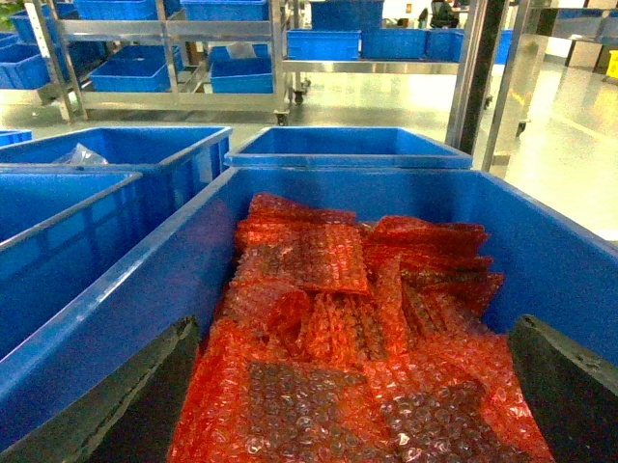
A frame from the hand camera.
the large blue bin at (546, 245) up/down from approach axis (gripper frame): Down: 11cm.
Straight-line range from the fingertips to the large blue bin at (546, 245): 32cm.
